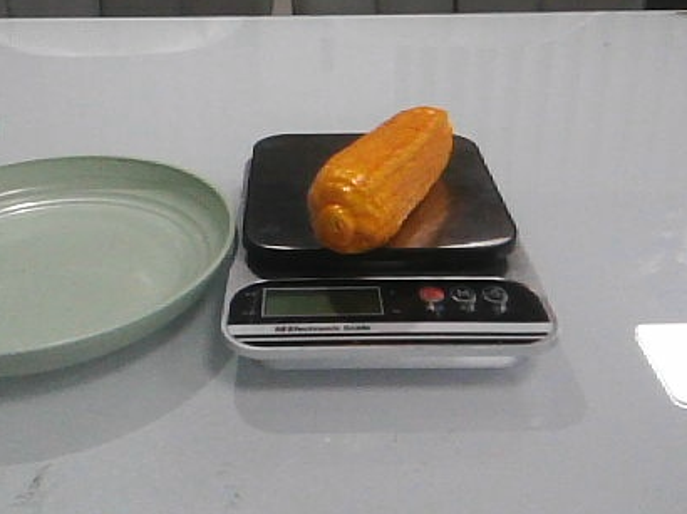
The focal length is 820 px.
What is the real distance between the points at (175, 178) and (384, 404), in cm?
20.2
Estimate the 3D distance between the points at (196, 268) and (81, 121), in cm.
27.7
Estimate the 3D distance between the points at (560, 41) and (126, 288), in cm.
59.5
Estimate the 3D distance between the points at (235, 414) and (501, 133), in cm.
35.6
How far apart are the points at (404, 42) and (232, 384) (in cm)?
56.6
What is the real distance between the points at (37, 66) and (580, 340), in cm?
59.4
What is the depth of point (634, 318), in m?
0.408
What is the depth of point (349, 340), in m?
0.351
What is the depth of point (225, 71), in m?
0.783
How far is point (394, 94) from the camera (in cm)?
72.2
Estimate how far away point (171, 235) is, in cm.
47.2
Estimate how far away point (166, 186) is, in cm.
49.4
